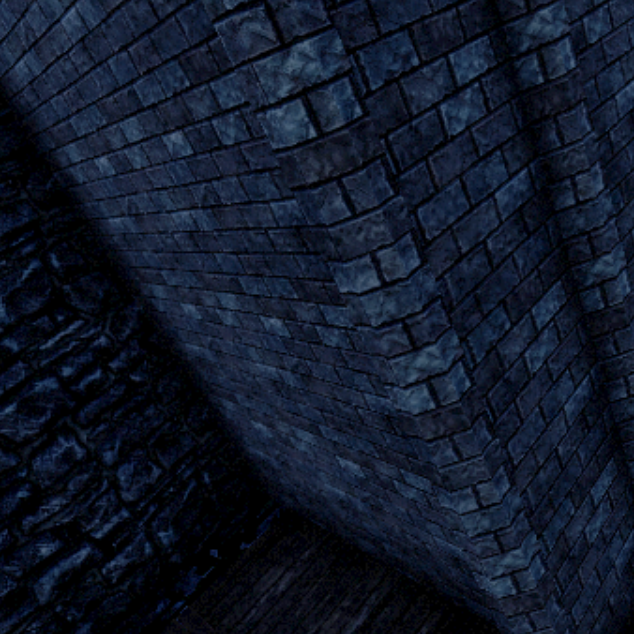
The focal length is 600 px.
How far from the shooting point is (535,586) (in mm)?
3630

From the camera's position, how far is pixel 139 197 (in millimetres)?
5246

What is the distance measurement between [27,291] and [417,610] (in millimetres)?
4913

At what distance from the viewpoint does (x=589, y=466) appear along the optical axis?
3937 millimetres

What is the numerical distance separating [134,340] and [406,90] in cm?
521

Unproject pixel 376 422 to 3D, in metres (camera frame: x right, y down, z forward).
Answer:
(0.46, 0.77, 4.44)

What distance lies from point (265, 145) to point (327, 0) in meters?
1.10

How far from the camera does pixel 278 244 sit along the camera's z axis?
3.96m

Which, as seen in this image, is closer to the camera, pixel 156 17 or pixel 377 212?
pixel 377 212

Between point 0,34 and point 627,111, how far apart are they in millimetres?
5114

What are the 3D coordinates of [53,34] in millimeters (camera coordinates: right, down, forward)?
(-1891, -2080, 4612)

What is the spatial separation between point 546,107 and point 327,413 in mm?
2928

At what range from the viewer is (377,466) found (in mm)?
4878

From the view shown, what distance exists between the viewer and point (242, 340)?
5434 mm

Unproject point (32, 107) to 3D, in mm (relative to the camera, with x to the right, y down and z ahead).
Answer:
(-2572, -1950, 5875)

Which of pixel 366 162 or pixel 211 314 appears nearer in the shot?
pixel 366 162

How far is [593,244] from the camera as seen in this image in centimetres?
352

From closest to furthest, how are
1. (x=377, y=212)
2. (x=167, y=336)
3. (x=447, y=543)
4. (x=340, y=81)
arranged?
(x=340, y=81), (x=377, y=212), (x=447, y=543), (x=167, y=336)

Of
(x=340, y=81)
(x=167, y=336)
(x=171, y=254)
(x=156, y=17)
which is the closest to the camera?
(x=340, y=81)

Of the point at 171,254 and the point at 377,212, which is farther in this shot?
the point at 171,254

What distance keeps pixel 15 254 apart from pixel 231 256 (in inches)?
118

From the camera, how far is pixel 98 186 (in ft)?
19.1

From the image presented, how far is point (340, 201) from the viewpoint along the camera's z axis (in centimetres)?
265
